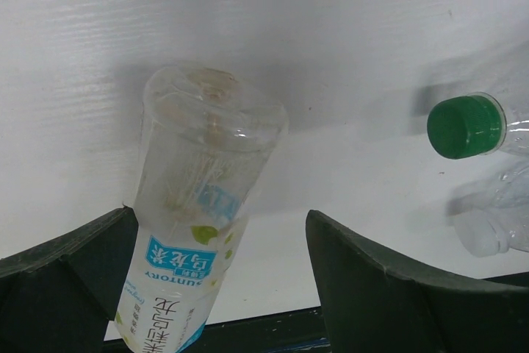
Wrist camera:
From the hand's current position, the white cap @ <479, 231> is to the right.
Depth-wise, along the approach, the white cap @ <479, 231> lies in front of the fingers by 29 millimetres.
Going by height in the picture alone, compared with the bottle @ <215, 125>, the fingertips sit lower.
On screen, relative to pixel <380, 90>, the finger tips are lower.
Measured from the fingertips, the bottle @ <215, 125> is 45 millimetres away.
